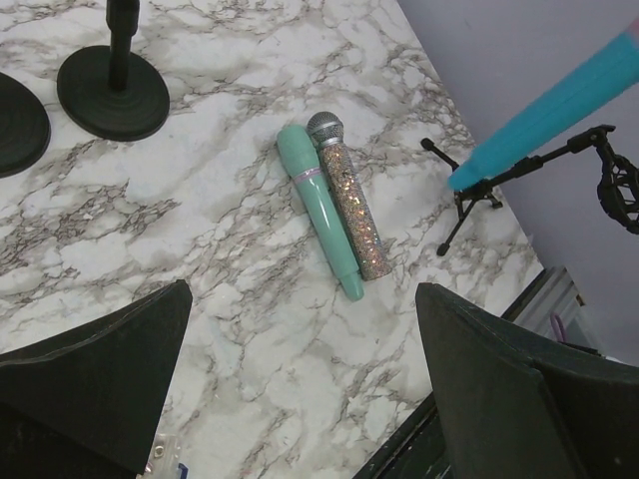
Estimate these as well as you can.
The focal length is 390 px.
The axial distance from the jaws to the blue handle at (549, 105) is 19.5 cm.
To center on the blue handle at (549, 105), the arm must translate right.
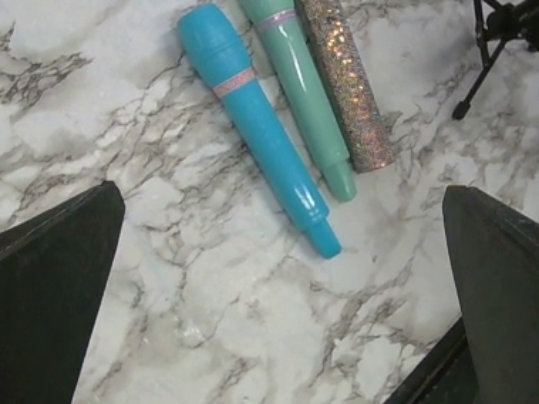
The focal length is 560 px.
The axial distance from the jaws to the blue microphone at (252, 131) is 20.9 cm.
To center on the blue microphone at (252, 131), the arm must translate left.
